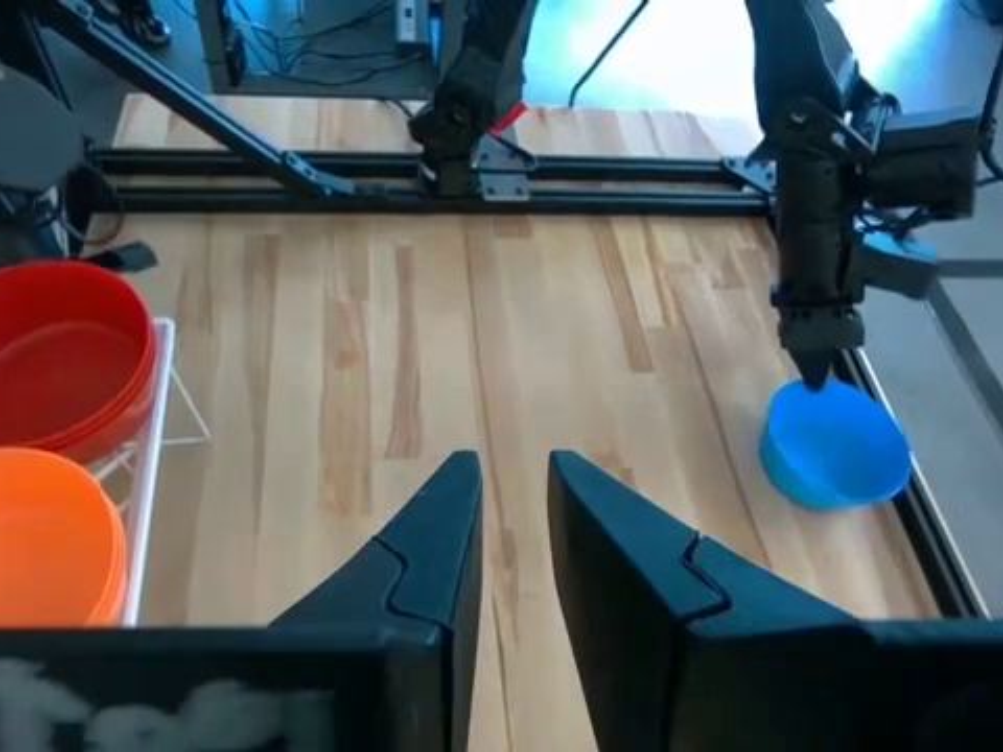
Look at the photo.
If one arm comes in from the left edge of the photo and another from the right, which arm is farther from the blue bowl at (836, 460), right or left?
left
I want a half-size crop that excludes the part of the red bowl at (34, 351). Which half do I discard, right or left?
left
